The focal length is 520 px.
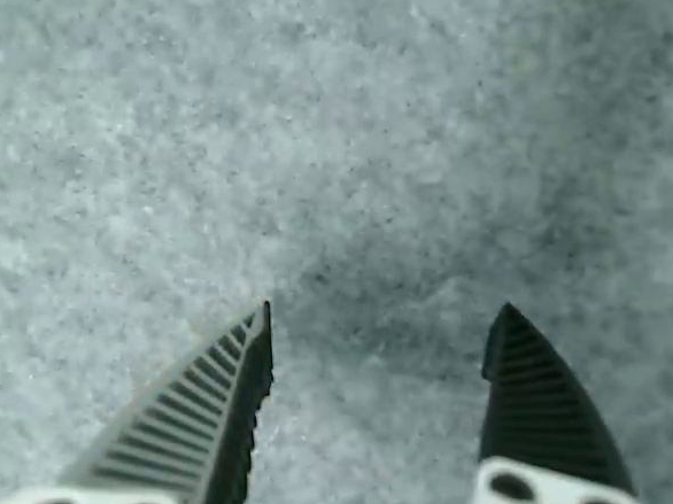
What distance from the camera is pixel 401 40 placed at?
0.409 ft

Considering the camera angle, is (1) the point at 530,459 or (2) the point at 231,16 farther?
(2) the point at 231,16

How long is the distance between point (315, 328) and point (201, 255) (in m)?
0.035

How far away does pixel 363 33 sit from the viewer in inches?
4.92

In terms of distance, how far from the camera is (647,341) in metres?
0.131

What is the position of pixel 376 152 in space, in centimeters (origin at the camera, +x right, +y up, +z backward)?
(1.0, 2.5, -12.9)

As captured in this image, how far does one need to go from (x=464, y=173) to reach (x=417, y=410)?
62mm

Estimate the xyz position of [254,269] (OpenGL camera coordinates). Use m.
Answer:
(-0.021, -0.004, -0.134)

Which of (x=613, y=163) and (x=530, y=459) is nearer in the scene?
(x=530, y=459)

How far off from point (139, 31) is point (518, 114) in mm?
94

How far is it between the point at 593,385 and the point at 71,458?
0.141 meters

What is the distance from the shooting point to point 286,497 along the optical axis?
14.1 cm

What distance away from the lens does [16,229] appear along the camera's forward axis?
0.135 meters

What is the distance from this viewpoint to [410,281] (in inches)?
5.19

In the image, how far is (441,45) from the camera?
12.4 centimetres

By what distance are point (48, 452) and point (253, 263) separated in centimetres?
7.9

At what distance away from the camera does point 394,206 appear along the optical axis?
0.130 meters

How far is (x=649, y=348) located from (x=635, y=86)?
64 millimetres

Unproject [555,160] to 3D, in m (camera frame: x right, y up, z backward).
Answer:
(0.052, 0.022, -0.126)

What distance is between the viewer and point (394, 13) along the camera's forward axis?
0.407ft
